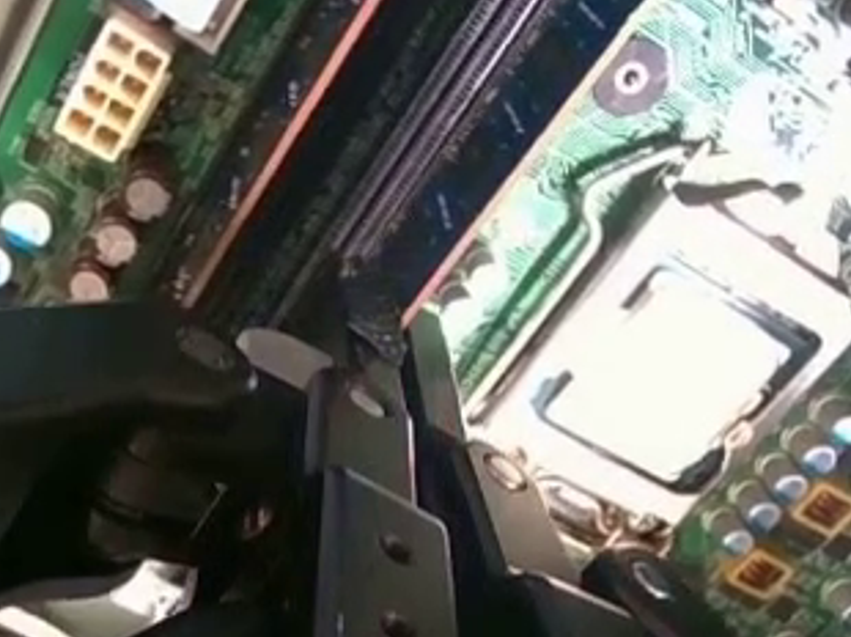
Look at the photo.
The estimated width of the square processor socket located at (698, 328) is 5.5 centimeters.
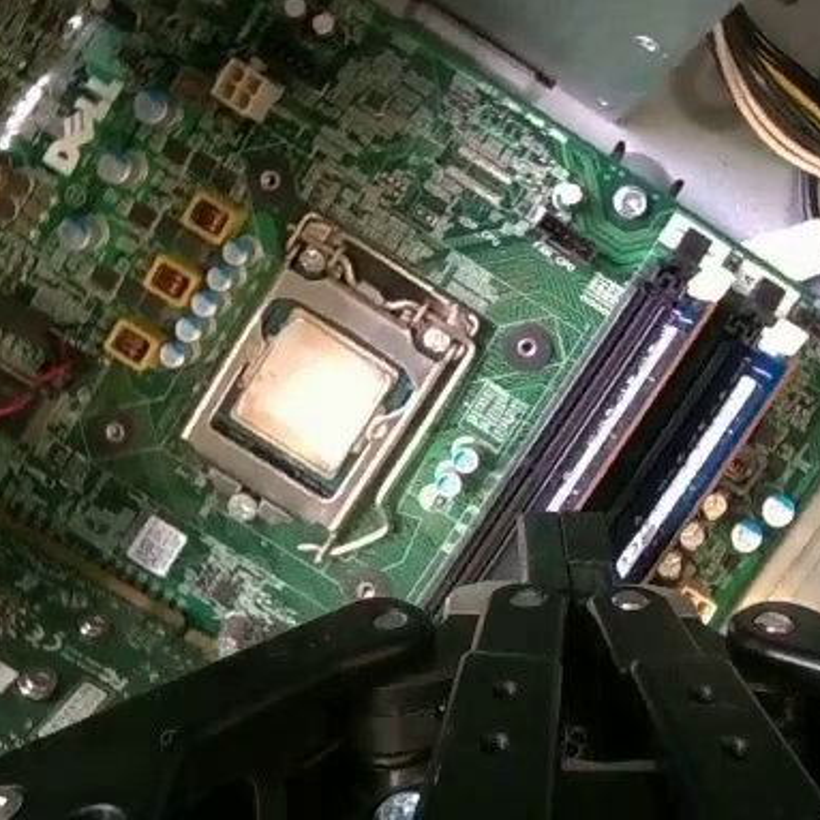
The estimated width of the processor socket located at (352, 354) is 5.0 centimeters.
